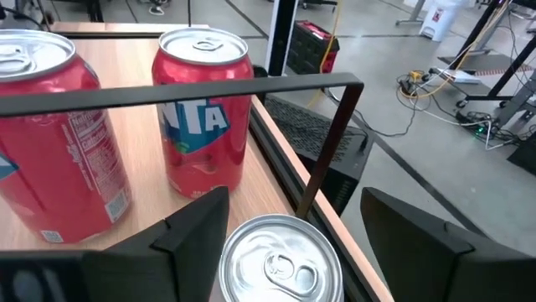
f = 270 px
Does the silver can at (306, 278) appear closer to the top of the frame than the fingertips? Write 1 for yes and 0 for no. 0
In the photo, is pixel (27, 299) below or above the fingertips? below
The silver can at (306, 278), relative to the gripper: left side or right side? right
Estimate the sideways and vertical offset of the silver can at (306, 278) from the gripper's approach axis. right by 0.4 in, down by 2.8 in
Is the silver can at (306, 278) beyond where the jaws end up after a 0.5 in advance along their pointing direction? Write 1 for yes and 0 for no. 1
